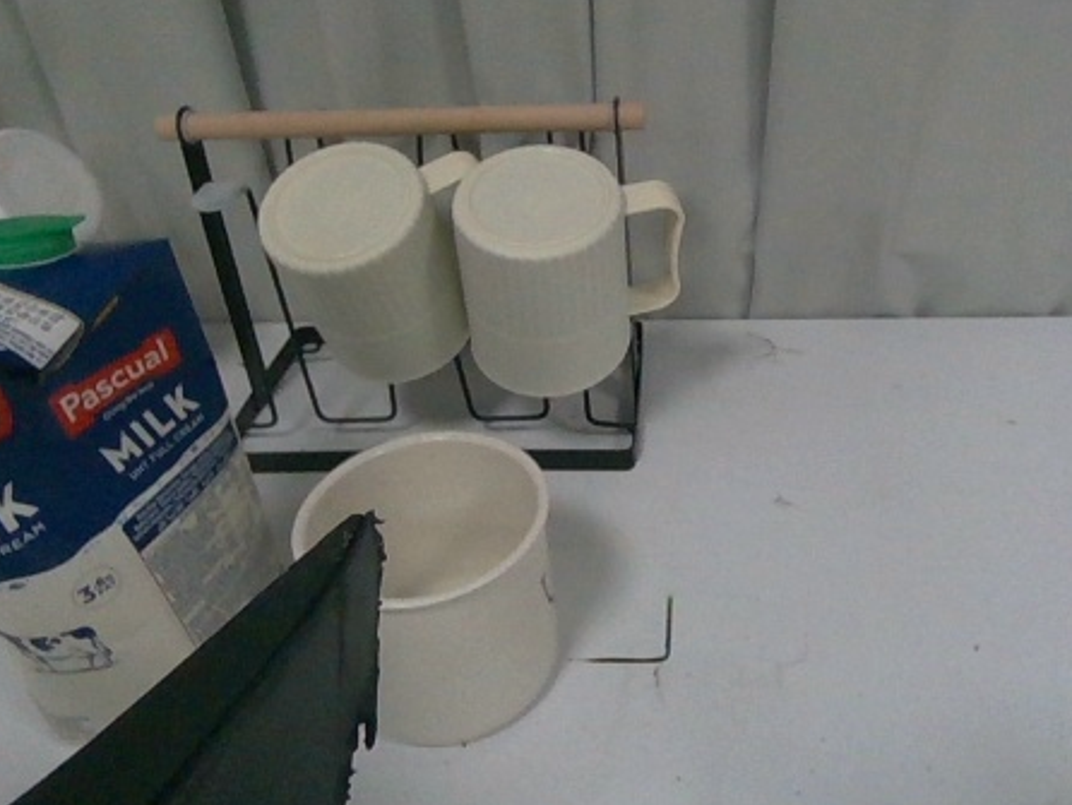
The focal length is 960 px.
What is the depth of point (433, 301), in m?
0.450
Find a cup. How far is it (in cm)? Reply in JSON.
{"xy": [457, 498], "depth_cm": 40.5}
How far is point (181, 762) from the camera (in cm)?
6.6
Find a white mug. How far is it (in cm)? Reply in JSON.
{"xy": [356, 243], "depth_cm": 41.3}
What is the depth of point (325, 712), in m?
0.085
